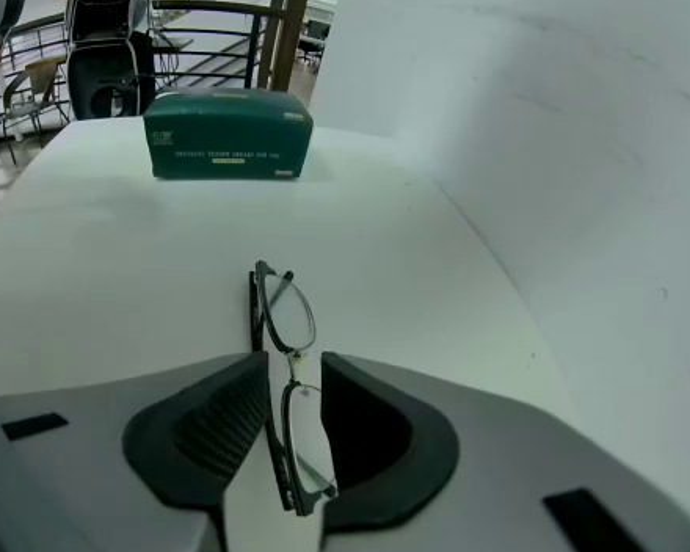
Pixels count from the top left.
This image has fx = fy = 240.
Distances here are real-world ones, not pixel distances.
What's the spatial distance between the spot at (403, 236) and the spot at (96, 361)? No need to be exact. ~29 cm
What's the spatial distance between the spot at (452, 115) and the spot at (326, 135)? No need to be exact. ~21 cm
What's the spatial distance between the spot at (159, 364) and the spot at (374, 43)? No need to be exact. ~73 cm
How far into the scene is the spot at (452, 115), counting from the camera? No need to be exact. About 32 cm from the camera.
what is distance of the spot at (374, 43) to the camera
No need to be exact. About 42 cm.
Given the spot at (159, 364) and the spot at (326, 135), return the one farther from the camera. The spot at (326, 135) is more distant.
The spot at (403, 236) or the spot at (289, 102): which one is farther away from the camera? The spot at (403, 236) is farther.
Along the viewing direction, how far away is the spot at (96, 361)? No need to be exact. Depth: 9 cm.
